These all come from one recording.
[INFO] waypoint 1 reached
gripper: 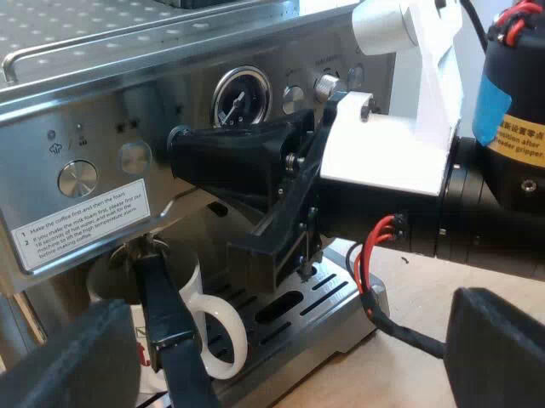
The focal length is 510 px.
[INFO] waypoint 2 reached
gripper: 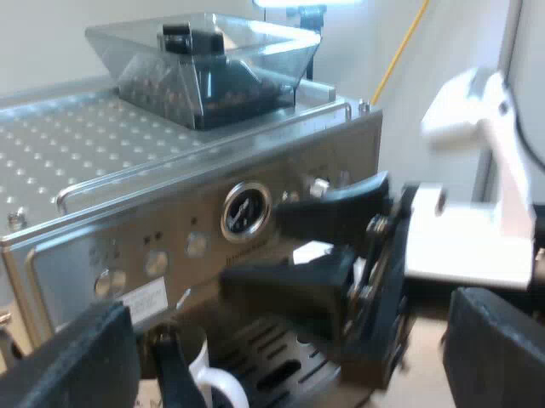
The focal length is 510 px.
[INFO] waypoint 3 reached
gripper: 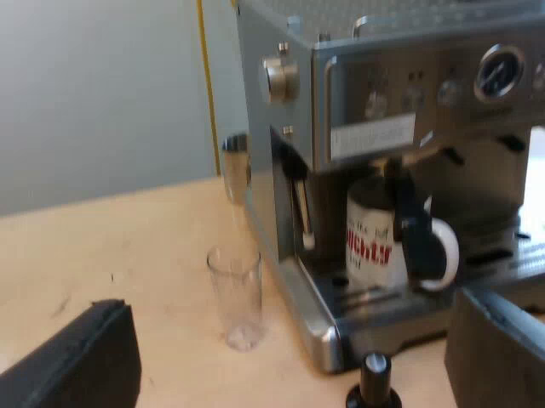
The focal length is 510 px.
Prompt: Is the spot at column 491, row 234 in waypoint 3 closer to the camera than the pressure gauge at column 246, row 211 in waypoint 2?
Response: no

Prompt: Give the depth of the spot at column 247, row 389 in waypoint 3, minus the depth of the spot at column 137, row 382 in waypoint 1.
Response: 376mm

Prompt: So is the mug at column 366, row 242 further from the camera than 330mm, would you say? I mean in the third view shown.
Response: yes

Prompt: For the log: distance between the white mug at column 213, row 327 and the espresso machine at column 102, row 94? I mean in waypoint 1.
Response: 270mm

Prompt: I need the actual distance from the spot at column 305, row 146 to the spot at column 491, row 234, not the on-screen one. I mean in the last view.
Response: 302mm

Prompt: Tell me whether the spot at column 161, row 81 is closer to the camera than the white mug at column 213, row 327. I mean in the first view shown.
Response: yes

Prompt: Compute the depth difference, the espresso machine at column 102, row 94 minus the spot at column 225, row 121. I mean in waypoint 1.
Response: -61mm

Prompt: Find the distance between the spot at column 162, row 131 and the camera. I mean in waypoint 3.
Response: 1163mm

